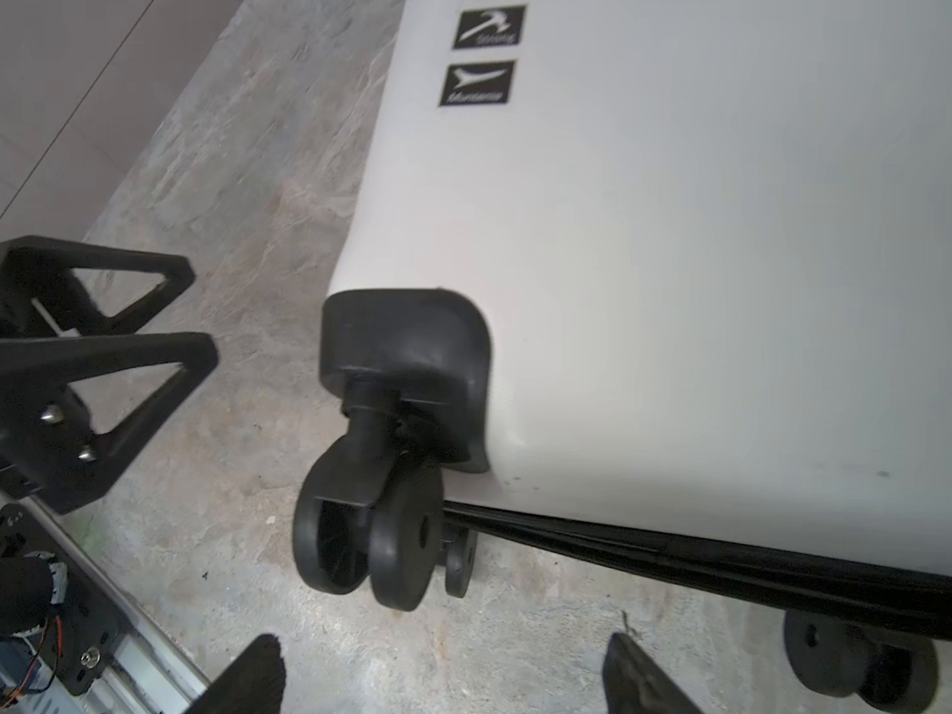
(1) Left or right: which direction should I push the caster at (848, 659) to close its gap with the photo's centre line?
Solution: left
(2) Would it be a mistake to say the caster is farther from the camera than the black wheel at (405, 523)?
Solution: no
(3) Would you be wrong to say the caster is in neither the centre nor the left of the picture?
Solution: no
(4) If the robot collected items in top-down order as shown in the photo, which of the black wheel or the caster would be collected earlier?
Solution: the black wheel
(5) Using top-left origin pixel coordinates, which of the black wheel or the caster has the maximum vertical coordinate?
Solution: the caster
